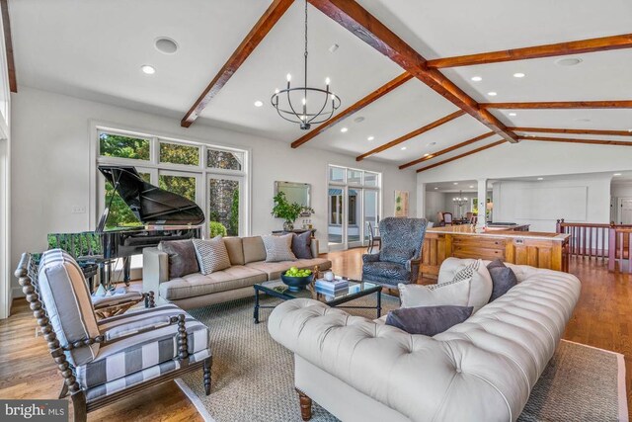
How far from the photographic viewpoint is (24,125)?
4348 millimetres

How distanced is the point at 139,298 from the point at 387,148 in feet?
25.6

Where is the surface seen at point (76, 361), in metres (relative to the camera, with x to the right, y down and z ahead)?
(-1.29, 0.81, 1.66)

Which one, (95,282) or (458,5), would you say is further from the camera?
(95,282)

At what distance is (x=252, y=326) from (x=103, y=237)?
2.40 m

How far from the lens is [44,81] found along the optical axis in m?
4.30

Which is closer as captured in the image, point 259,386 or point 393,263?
point 259,386

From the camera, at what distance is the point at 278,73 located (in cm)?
473

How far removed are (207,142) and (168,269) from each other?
3.43 meters

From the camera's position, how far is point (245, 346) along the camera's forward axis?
2811mm

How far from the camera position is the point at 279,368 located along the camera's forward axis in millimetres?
2436

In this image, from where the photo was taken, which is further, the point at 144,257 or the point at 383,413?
the point at 144,257

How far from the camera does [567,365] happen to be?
2.46 metres

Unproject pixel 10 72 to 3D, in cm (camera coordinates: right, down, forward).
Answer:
(-390, -176, 392)

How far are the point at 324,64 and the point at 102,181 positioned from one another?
405 cm

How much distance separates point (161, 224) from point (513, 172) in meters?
10.1

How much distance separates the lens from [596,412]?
6.22ft

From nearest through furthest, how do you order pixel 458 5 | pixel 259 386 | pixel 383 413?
pixel 383 413, pixel 259 386, pixel 458 5

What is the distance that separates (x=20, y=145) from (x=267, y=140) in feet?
14.1

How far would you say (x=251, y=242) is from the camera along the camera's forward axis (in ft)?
15.2

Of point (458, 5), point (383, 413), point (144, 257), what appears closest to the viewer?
point (383, 413)

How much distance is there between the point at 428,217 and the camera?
15188 millimetres

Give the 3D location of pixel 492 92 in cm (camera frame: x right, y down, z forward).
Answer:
(332, -223, 579)
